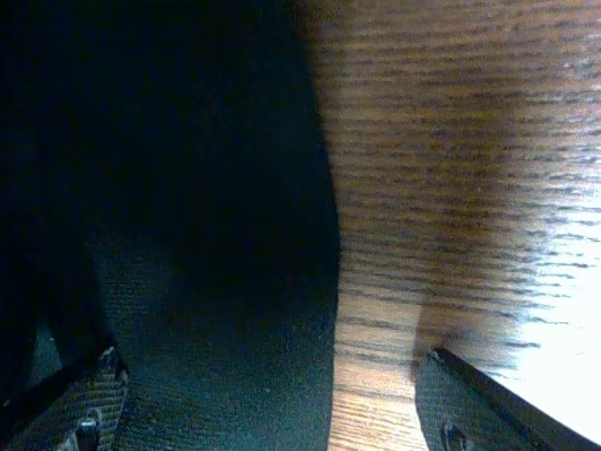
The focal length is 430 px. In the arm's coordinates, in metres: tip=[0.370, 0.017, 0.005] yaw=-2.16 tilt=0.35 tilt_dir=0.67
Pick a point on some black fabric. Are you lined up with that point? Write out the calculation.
Black fabric: pixel (105, 96)
Going straight down, the gripper lands at: (283, 342)
Offset right in the image ≈ -0.038 m
Offset up in the image ≈ 0.057 m
Image right, in the arm's axes = (cos(yaw), sin(yaw)) = (cos(-2.16), sin(-2.16)) = (-0.556, -0.831)
Image up, in the arm's axes = (-sin(yaw), cos(yaw)) = (0.831, -0.556)
Move = offset right × image right + offset up × image up = -0.038 × (-0.556, -0.831) + 0.057 × (0.831, -0.556) = (0.068, 0.000) m
Target = tip + move = (0.370, 0.017) + (0.068, 0.000) = (0.438, 0.017) m
Length of the move = √(0.068² + 0.000²) = 0.068 m
Lined up (within 0.02 m)? 0.068 ≥ 0.02, so no
